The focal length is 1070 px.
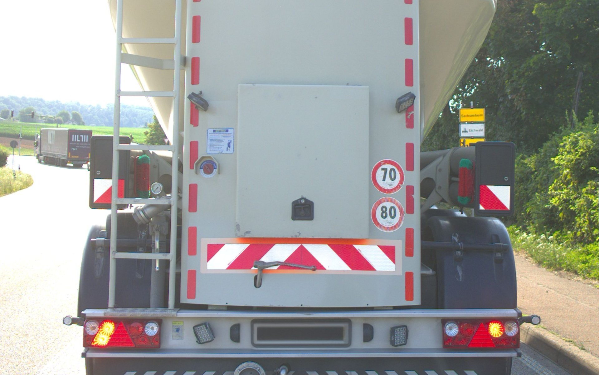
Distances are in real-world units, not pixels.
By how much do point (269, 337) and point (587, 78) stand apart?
21014 mm

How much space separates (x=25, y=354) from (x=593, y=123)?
15.3 metres

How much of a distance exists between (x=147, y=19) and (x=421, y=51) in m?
1.69

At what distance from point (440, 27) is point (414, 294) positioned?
5.11 ft

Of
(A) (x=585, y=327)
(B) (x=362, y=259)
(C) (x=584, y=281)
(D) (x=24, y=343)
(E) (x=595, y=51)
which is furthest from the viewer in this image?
(E) (x=595, y=51)

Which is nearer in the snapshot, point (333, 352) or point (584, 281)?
point (333, 352)

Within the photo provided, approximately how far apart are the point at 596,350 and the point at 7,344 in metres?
4.92

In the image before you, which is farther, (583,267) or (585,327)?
(583,267)

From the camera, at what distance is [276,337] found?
5.86 m

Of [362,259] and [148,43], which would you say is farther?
[148,43]

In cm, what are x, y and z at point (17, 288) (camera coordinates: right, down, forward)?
(-343, 128, 1306)

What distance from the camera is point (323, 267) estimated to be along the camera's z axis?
19.1ft

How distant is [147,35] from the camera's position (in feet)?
21.9

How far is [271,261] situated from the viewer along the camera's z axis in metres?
5.86

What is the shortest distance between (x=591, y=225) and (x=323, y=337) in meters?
12.8

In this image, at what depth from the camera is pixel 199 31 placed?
6.14 m

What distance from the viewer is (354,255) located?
5.85m

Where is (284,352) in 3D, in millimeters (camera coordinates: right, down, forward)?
(-70, 917, 5866)

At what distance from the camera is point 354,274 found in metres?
5.83

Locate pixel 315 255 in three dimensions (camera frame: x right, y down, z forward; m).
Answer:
(0.10, 0.39, 5.85)

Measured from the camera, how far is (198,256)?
5.91 m

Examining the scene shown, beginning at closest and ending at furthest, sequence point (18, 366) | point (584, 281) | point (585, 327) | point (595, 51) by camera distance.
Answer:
point (18, 366) → point (585, 327) → point (584, 281) → point (595, 51)

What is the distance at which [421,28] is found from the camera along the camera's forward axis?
20.1 feet
